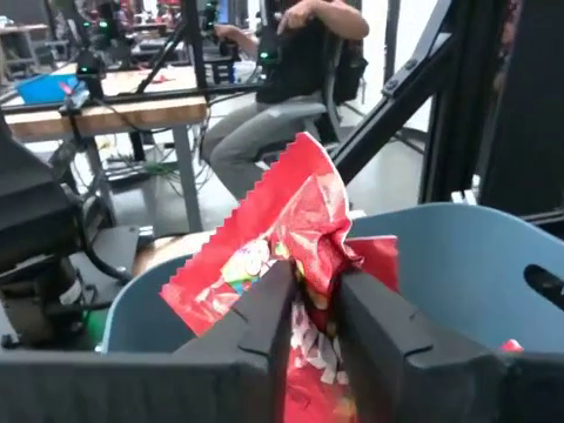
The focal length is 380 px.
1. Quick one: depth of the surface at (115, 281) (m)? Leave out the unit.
0.375
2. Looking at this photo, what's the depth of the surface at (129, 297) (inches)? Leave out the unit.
8.3
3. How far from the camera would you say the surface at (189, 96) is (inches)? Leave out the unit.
54.6
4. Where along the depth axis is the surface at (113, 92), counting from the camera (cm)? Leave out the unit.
137.1
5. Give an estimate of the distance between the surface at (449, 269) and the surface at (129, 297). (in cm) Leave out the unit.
23.8
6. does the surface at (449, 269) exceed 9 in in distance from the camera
Yes.
